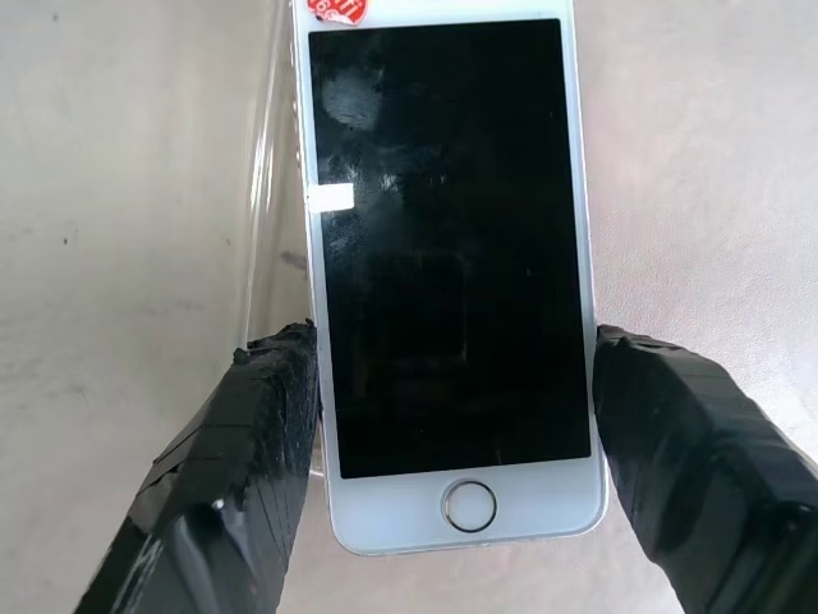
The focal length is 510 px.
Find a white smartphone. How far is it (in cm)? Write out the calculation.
Position in the image: (441, 137)
Edge pixels: (311, 278), (590, 258)
Apparent size = √((590 - 311)² + (278 - 258)²) = 280 px
Physical size ≈ 5.2 cm
Distance = focal length · physical size / apparent size = 510 · 5.2 / 280 = 9.5 cm
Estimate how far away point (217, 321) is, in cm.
10.7
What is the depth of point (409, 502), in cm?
9.2
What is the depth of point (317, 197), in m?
0.093
